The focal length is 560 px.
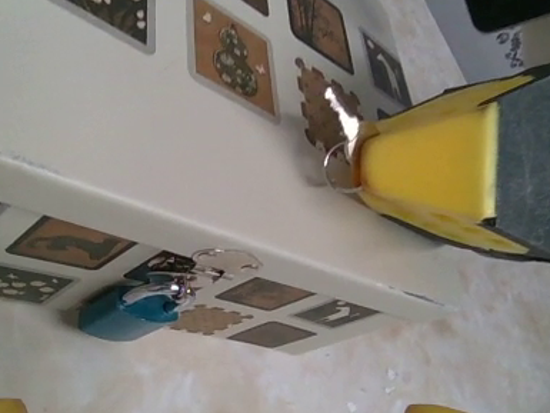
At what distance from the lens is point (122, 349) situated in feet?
0.66

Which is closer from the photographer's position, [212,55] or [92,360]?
[212,55]

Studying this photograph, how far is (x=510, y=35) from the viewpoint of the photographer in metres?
0.73

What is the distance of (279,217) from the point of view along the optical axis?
16.2 centimetres

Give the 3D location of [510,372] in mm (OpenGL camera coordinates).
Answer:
(178, -127, -445)

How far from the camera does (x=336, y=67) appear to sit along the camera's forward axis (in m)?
0.23

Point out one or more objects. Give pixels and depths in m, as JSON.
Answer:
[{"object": "small teal-blue padlock", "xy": [119, 312], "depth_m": 0.171}]

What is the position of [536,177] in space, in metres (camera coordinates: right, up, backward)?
(0.076, 0.008, -0.173)

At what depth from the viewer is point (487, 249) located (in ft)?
0.66

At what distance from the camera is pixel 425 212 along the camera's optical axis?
177 millimetres

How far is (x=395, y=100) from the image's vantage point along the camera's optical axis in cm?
26.2

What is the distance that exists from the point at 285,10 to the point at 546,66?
93 mm

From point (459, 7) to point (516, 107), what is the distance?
2.154ft

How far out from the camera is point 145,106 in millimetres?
140

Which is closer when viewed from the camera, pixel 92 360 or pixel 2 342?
pixel 2 342

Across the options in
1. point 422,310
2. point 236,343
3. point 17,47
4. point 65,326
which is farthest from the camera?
point 236,343

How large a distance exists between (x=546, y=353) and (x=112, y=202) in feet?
1.64

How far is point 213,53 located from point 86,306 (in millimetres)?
92
